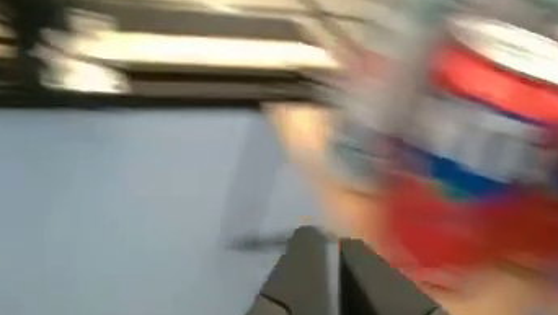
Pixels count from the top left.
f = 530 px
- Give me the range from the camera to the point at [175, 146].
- 21.9 inches
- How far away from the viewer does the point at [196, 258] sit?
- 17.3 inches
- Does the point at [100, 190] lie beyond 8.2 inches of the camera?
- yes
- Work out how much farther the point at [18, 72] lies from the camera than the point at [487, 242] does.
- 11.9 inches
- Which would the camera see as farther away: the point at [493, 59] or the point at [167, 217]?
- the point at [167, 217]
